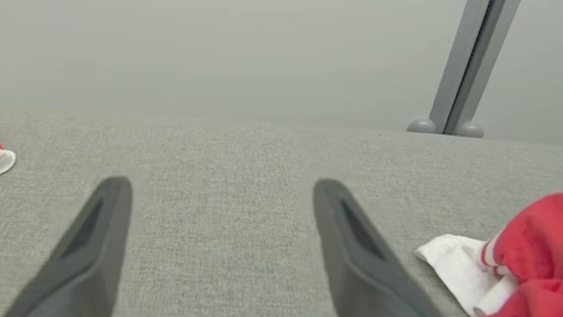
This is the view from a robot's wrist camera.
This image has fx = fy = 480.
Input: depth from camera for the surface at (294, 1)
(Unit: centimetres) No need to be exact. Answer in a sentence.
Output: The distance between the lens and the surface at (294, 1) is 63 cm.
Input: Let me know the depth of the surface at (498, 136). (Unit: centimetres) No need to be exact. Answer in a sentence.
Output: From the viewpoint of this photo, the surface at (498, 136) is 75 cm away.
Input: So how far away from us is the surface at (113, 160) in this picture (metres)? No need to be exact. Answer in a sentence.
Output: From where the picture was taken, the surface at (113, 160) is about 0.32 m away.
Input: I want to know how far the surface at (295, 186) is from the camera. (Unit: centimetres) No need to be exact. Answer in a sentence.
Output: Along the camera's viewing axis, the surface at (295, 186) is 31 cm out.
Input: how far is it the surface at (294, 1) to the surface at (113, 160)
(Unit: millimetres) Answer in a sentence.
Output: The segment joining the surface at (294, 1) and the surface at (113, 160) has a length of 394 mm.
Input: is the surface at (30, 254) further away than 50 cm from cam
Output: No.
